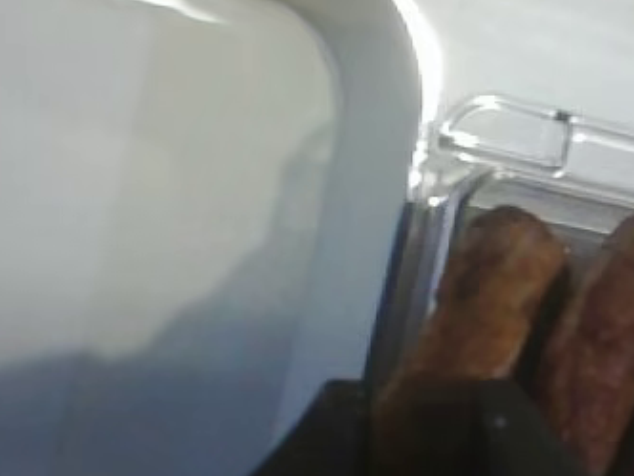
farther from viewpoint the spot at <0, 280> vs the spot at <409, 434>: the spot at <0, 280>
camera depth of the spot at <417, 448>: 4.5 inches
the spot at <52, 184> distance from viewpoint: 6.9 inches
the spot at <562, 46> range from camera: 7.7 inches
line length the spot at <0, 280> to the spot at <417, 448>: 3.6 inches
